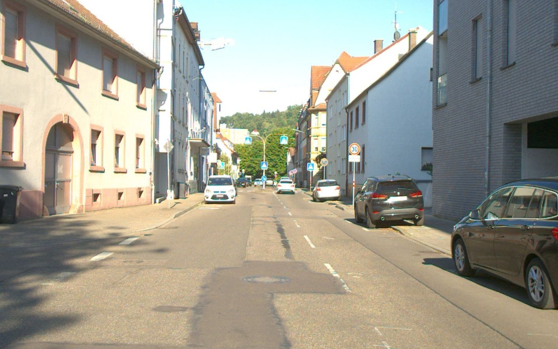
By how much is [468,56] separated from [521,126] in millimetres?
4029

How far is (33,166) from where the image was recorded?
21.1m

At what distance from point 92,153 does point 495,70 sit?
1520 centimetres

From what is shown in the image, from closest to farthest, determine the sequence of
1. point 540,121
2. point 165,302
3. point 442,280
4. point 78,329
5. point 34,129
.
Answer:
point 78,329 → point 165,302 → point 442,280 → point 540,121 → point 34,129

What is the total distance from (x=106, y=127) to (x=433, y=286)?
1979 centimetres

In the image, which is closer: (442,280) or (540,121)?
(442,280)

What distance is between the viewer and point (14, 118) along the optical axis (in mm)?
20101

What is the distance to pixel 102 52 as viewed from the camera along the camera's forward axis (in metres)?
26.6

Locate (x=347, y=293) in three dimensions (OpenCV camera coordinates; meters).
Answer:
(0.93, 1.56, 9.10)

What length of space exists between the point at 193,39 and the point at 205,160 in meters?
20.7

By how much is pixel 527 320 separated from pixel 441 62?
65.6 ft

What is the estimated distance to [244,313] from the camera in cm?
743

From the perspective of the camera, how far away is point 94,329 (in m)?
6.62

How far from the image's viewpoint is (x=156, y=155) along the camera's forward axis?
36636 millimetres

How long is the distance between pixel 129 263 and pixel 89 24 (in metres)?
14.7

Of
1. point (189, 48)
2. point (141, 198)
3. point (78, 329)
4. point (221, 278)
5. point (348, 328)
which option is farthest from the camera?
point (189, 48)

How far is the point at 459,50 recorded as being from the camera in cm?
2359

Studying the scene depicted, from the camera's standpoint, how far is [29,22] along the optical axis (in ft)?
67.6

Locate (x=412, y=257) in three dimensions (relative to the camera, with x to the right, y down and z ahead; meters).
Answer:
(2.76, 1.64, 13.71)

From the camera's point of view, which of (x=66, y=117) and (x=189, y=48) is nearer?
(x=66, y=117)

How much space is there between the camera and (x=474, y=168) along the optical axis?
21.9 meters

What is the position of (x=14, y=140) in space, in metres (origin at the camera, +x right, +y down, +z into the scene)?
(-8.25, -1.02, 20.16)

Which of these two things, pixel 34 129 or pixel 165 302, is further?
pixel 34 129
